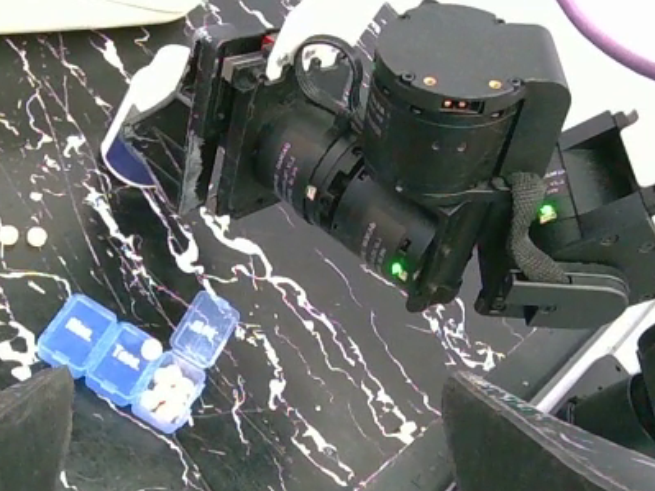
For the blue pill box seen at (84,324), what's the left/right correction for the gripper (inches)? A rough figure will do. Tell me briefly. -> From here, 4 inches left.
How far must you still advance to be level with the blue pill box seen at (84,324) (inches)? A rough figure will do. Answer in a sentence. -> I'd say 5 inches.
